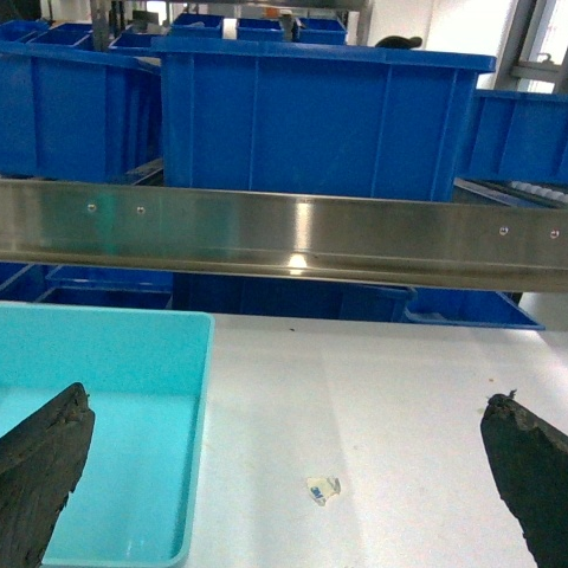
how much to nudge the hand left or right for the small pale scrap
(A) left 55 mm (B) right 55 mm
B

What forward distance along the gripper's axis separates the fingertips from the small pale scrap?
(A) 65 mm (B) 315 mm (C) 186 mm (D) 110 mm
C

